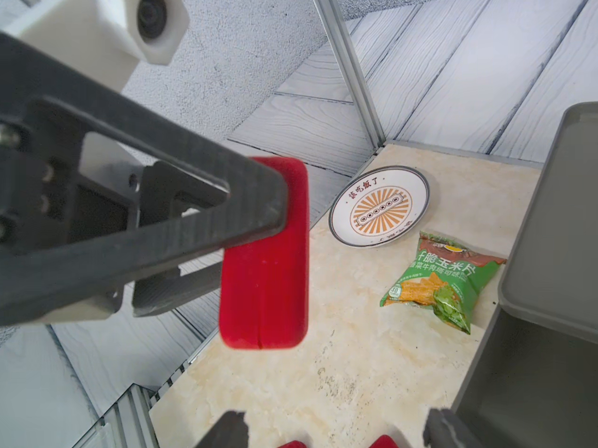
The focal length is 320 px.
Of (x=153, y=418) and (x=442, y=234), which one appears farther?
(x=153, y=418)

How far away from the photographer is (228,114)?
0.59 metres

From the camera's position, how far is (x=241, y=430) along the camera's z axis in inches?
3.42

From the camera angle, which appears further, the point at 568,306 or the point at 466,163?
the point at 466,163

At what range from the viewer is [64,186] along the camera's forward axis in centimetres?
8.5

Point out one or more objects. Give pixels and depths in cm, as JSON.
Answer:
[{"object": "plate", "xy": [379, 205], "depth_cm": 59.5}]

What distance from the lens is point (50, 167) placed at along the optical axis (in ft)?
0.28

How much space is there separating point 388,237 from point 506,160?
0.24 m

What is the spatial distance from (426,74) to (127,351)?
0.73 metres

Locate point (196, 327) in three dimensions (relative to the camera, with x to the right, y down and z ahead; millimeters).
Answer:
(-200, 196, 662)

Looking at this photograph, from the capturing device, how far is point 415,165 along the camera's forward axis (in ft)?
2.03

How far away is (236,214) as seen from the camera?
0.08 metres

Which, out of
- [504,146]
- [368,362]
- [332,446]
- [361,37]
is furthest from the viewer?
[361,37]

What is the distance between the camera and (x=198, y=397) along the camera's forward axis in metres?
0.54

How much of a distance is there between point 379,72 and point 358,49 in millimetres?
63

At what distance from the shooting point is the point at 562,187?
0.21 m

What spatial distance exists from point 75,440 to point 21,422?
0.09m

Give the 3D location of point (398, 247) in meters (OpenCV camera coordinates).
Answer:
(0.172, 0.037, 0.516)
